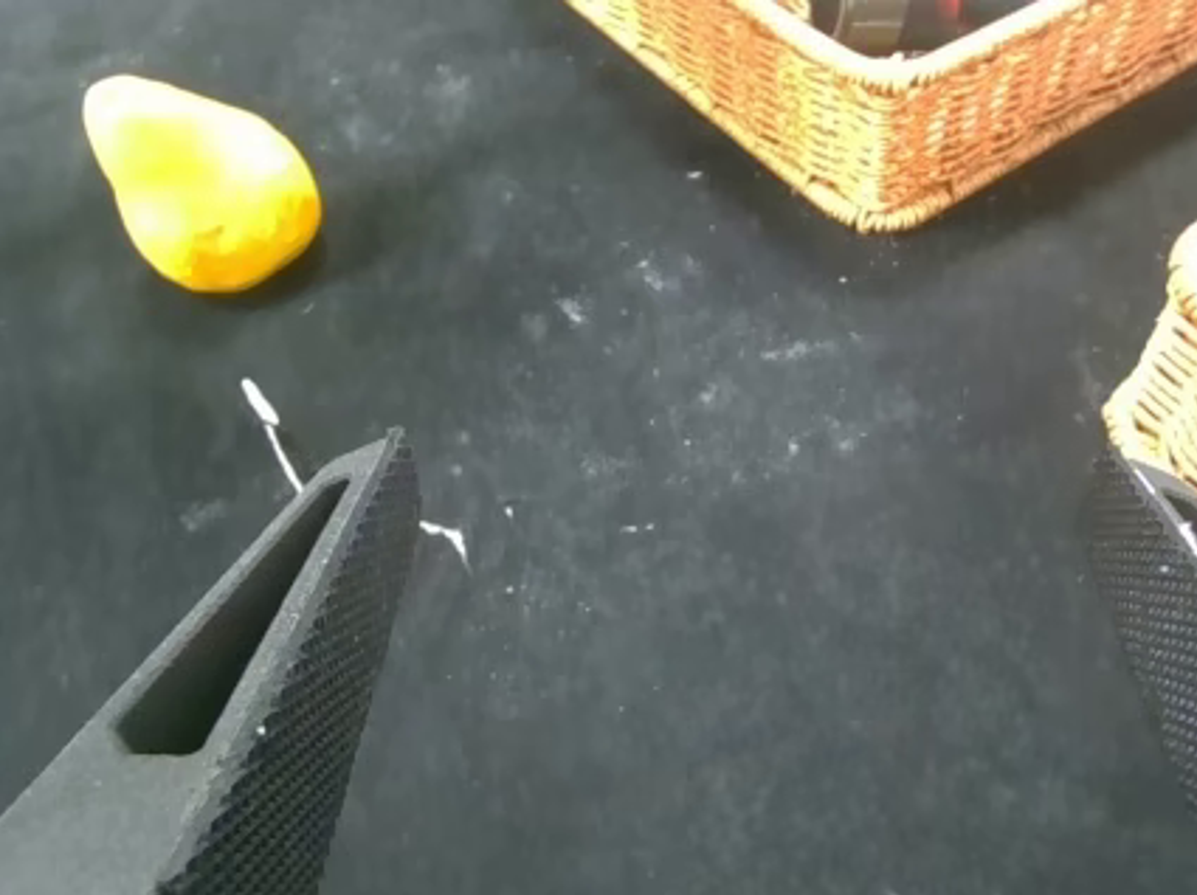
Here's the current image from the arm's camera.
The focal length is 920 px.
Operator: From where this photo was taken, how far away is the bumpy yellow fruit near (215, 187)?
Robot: 34 cm
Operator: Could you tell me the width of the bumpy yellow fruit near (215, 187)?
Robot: 7 cm
